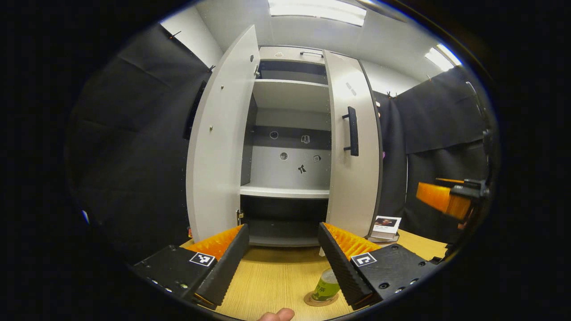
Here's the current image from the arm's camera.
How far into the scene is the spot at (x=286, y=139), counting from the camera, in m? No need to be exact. 0.70
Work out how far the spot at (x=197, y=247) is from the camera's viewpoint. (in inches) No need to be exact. 3
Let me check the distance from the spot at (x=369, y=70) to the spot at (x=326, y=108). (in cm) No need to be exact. 125
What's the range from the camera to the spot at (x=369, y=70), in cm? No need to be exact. 110
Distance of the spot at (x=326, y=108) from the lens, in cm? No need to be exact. 66
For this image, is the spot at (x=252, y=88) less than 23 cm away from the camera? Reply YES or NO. NO
